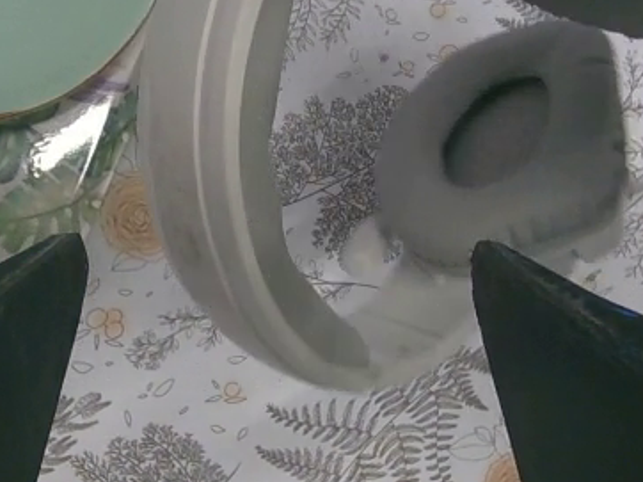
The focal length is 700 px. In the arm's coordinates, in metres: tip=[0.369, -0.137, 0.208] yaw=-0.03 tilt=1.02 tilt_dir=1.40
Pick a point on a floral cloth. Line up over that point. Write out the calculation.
Floral cloth: at (199, 470)
Going straight down, the gripper lands at: (194, 255)
Error right in the image ≈ 0.005 m
Error up in the image ≈ -0.100 m
Image right, in the arm's axes = (cos(yaw), sin(yaw)) = (cos(-0.03), sin(-0.03)) = (1.000, -0.030)
Image up, in the arm's axes = (-sin(yaw), cos(yaw)) = (0.030, 1.000)
Move = error right * image right + error up * image up = 0.005 * (1.000, -0.030) + (-0.100) * (0.030, 1.000) = (0.002, -0.100) m
Goal = tip + move = (0.369, -0.137) + (0.002, -0.100) = (0.371, -0.237) m
Distance to move = sqrt(0.002^2 + (-0.100)^2) = 0.100 m
Lined up already (within 0.02 m)? 0.100 >= 0.02, so no
